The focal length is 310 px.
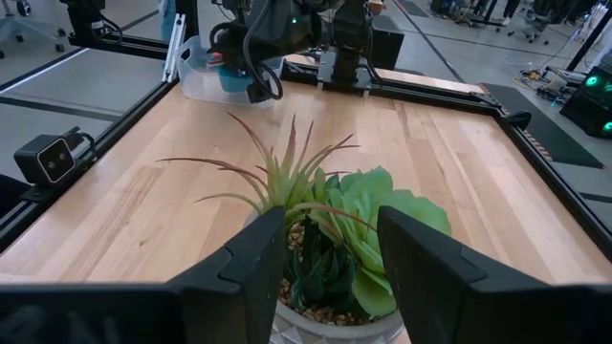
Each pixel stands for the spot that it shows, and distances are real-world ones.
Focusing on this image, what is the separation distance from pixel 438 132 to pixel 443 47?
14.485 feet

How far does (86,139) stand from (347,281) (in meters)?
0.442

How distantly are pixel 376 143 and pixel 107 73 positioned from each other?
101.77 inches

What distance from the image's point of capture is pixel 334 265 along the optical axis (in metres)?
0.171

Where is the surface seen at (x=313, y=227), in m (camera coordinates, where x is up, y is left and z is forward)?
(-0.032, -0.005, 0.181)

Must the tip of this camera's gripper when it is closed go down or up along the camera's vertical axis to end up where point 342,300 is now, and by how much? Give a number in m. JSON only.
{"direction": "down", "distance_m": 0.052}

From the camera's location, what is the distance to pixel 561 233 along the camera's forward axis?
44.0 cm

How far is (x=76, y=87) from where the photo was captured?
2178mm

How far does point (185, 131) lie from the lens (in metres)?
0.512

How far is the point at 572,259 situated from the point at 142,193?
56.3 centimetres

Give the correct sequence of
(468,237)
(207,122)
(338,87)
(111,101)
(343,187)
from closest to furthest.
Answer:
(343,187)
(468,237)
(207,122)
(338,87)
(111,101)

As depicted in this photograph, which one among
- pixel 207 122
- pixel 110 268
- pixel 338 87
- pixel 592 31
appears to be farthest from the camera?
pixel 592 31

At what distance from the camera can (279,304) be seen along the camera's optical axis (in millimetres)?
177

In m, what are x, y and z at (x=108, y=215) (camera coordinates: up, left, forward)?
(-0.050, 0.227, 0.358)

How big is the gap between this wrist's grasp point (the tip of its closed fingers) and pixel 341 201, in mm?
79

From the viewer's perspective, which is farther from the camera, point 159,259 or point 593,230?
point 593,230

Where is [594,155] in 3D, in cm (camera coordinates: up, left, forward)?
(13.3, -231.5, 247.3)

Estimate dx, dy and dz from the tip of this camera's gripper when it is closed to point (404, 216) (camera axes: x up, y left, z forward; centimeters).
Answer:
(0.5, -2.0, -1.4)

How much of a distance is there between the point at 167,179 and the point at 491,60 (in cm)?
485.0

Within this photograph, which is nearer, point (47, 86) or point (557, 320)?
point (557, 320)

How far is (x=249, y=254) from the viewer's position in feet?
0.229

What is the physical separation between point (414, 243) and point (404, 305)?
0.067ft

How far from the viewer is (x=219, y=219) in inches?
14.84

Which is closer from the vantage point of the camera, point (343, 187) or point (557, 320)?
point (557, 320)

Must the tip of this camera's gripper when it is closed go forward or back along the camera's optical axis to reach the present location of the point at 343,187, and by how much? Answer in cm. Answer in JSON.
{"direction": "forward", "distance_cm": 9.6}

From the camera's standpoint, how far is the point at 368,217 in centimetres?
19.1

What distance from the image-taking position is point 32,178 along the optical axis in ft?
1.153
